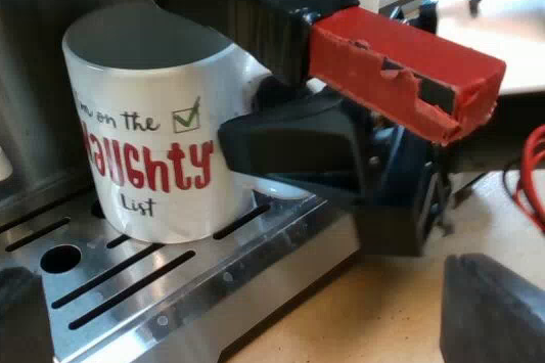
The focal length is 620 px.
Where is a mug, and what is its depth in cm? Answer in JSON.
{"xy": [157, 80], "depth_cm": 25.2}
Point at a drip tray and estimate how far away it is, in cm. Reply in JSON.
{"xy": [146, 315], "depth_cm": 27.2}
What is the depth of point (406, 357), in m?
0.31
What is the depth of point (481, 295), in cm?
9.9
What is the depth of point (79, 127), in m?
0.34
